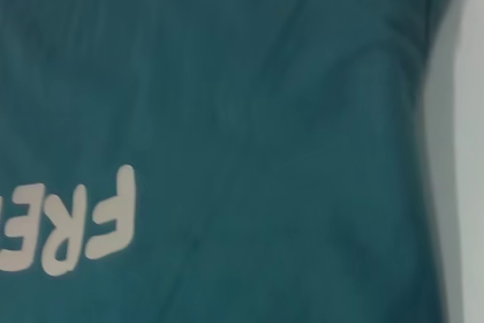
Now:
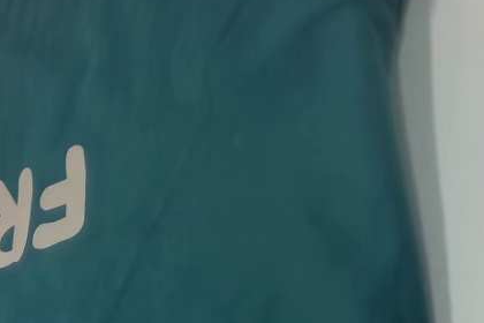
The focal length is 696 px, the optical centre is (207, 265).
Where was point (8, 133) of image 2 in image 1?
[64, 151]
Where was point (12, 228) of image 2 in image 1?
[66, 240]
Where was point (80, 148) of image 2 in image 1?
[129, 167]
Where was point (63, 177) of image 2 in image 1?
[114, 193]
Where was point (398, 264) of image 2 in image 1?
[417, 282]
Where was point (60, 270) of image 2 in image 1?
[110, 279]
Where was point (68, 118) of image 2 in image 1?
[119, 139]
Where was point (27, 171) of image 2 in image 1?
[81, 187]
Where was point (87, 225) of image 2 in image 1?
[135, 238]
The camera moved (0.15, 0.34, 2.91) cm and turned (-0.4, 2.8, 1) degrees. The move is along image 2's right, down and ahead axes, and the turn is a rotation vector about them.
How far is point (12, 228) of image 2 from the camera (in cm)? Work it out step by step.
Same point in image 1: (66, 240)
Lens distortion: small
Without the rotation = (66, 240) rotated by (0.4, -2.8, -1) degrees = (30, 238)
Shift in x = 30 - 12 = 18 px
Pixels from centre = 30 - 207 = -177 px
Depth = (focal length · move right - pixels from centre · move ahead) / shift = (696 · 0.15 - (-177) · 2.91) / 18 = (104.4 - (-515.07)) / 18 = 619.47 / 18 = 34.4 cm
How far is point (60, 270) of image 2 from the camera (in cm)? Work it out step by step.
Same point in image 1: (110, 279)
Lens distortion: small
Without the rotation = (110, 279) rotated by (0.4, -2.8, -1) degrees = (75, 276)
Shift in x = 75 - 60 = 15 px
Pixels from centre = 75 - 207 = -132 px
Depth = (focal length · move right - pixels from centre · move ahead) / shift = (696 · 0.15 - (-132) · 2.91) / 15 = (104.4 - (-384.12)) / 15 = 488.52 / 15 = 32.6 cm
